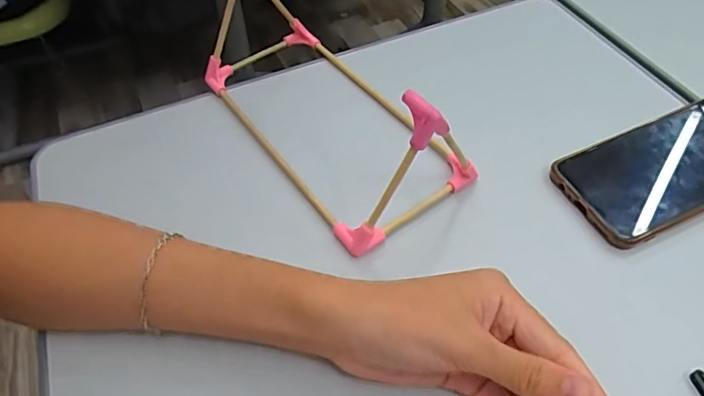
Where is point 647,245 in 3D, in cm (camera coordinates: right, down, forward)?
(19.0, 3.0, 33.1)

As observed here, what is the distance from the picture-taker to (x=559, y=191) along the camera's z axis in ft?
1.176

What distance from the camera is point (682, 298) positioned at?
30.9 centimetres

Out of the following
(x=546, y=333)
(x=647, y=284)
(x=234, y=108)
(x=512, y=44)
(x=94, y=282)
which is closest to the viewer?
(x=546, y=333)

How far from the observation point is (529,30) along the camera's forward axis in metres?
0.453

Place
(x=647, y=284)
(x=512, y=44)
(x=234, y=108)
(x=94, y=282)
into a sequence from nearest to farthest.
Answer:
(x=94, y=282) < (x=647, y=284) < (x=234, y=108) < (x=512, y=44)

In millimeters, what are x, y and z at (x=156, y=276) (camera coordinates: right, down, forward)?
(-104, 42, 273)

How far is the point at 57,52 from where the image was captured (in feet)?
4.537

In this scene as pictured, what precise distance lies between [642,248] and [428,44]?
25.0 cm

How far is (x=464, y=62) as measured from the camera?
0.471 metres

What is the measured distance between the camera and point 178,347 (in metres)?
0.298

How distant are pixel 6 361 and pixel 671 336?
1.049 meters

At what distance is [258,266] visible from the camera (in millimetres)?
274

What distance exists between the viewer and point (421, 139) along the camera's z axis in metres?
0.281

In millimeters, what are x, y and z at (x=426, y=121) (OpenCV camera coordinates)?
(40, -42, 273)

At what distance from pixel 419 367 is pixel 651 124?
0.272m

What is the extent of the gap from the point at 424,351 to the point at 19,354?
97.7 cm

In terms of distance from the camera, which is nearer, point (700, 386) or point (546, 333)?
point (546, 333)

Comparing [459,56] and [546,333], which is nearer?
[546,333]

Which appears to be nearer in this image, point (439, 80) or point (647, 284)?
point (647, 284)

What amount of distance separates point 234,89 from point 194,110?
0.039 m

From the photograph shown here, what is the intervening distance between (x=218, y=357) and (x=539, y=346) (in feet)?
0.565

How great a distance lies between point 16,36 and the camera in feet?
3.336
